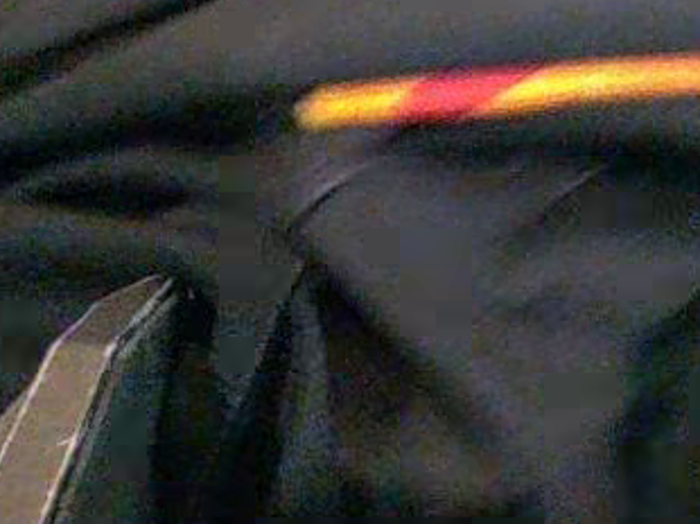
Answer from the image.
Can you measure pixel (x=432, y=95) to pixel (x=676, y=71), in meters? roughly 0.027 m
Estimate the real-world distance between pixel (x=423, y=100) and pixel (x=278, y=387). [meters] roughly 0.037 m
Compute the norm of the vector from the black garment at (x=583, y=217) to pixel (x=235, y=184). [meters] roughly 0.041 m
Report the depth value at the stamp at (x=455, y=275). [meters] not in this picture
